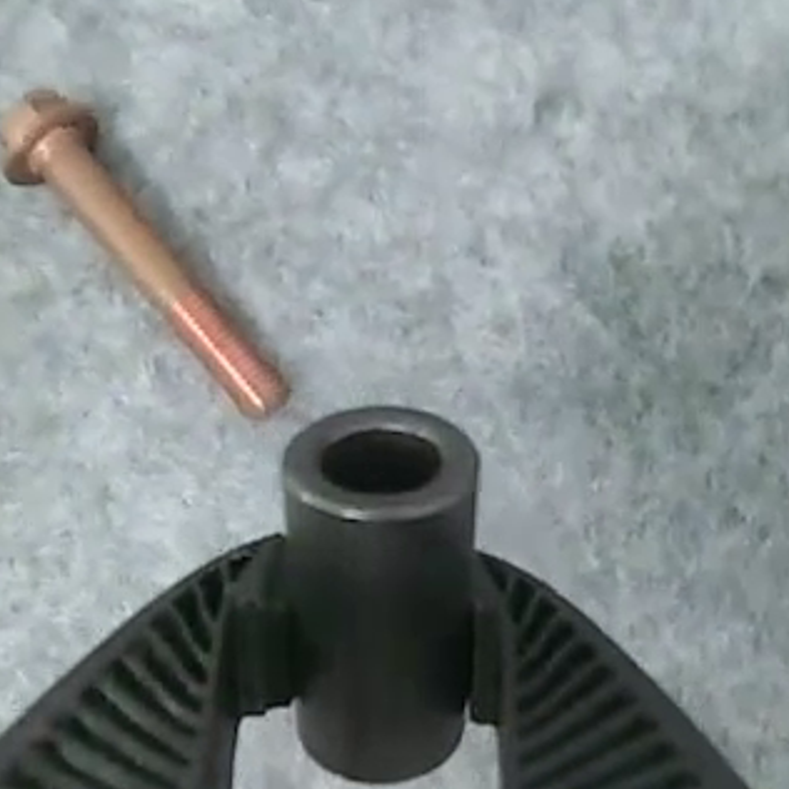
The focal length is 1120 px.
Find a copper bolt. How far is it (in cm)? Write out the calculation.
Position in the image: (48, 136)
Edge pixels: (13, 108), (273, 368)
Size in the image = sqrt((273 - 13)^2 + (368 - 108)^2) = 368 px
True size ≈ 6.8 cm
Depth = focal length * true size / size in the image = 1120 * 6.8 / 368 = 20.7 cm
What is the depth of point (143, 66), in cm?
22.5
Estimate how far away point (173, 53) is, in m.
0.225
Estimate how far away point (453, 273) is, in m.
0.211
